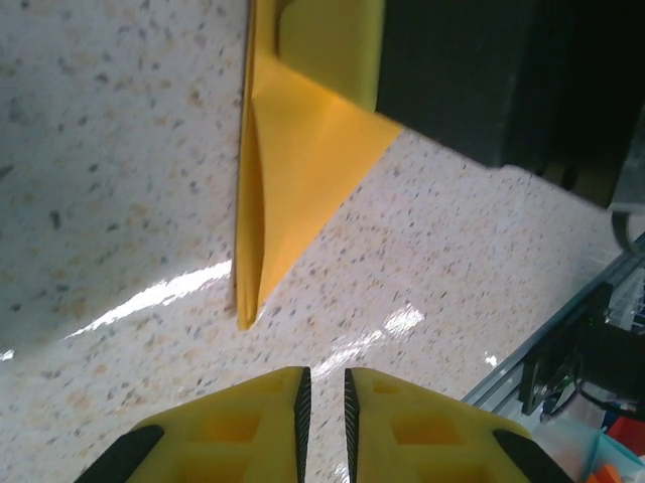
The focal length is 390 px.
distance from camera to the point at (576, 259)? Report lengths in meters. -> 0.370 meters.
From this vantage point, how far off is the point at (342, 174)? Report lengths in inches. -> 5.8 inches.
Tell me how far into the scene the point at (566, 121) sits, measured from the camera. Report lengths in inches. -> 3.8 inches.
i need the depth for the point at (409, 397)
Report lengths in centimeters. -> 7.3 centimeters.
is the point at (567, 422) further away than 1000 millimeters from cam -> No.
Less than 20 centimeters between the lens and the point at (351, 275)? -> Yes.
